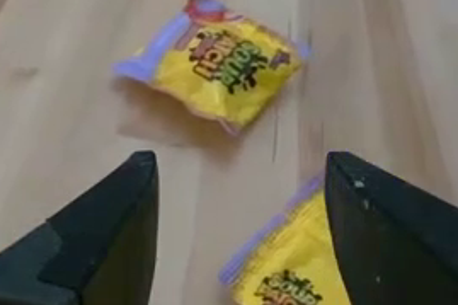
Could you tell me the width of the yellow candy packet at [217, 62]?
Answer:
0.069 metres
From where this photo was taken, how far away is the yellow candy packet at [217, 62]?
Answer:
0.281 metres
